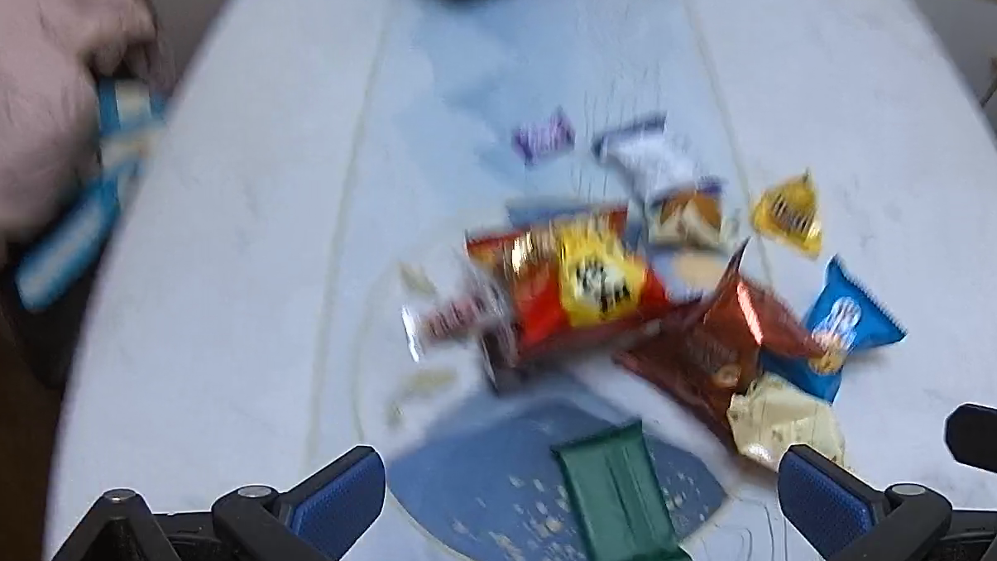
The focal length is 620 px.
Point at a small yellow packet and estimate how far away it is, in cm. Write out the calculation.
Pixel: (793, 213)
Opposite edges: (750, 222), (819, 213)
Span in the image = √((819 - 750)² + (222 - 213)²) = 70 px
True span ≈ 5.0 cm
Distance from the camera = focal length × true span / span in the image = 620 × 5.0 / 70 = 44.3 cm
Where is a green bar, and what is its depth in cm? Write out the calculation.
Pixel: (618, 517)
Opposite edges: (578, 522), (663, 492)
Span in the image = √((663 - 578)² + (522 - 492)²) = 90 px
True span ≈ 5.0 cm
Distance from the camera = focal length × true span / span in the image = 620 × 5.0 / 90 = 34.4 cm
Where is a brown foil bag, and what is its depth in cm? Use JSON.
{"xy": [721, 332], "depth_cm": 32.8}
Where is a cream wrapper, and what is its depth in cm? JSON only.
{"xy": [783, 424], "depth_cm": 31.6}
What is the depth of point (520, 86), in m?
0.48
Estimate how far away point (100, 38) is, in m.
0.66
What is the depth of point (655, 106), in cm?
48.7
